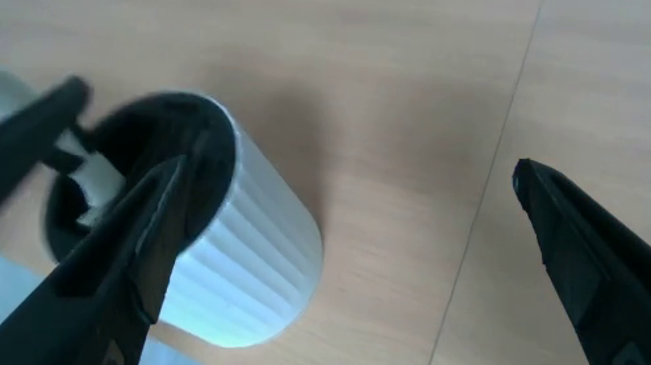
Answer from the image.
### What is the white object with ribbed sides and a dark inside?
It is a cup-shaped container.

### Verify: point <570, 145> has smaller depth from the camera than the holder @ <241, 267>.
no

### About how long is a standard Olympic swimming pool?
50 metres

### Point <241, 227> is it farther from camera than point <289, 149>?
no

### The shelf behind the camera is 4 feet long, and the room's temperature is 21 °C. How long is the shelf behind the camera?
4 feet

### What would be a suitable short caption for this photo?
Black gripper at a white ribbed cup

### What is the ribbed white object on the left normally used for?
It is normally used for holding things inside it.

### What is the depth value of point <361, 340>?
376 mm

